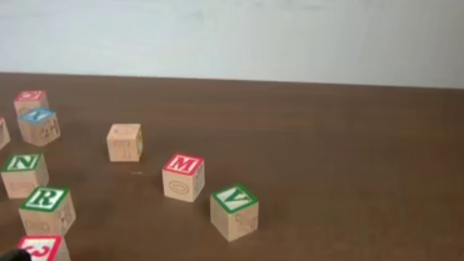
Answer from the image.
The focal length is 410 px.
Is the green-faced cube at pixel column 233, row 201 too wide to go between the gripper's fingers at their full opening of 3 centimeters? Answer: Yes
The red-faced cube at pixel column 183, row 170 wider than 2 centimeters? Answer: Yes
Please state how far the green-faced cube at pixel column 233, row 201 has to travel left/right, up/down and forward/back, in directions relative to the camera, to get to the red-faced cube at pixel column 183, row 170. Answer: Left: 4.6 centimeters, up: 2.2 centimeters, forward: 3.6 centimeters
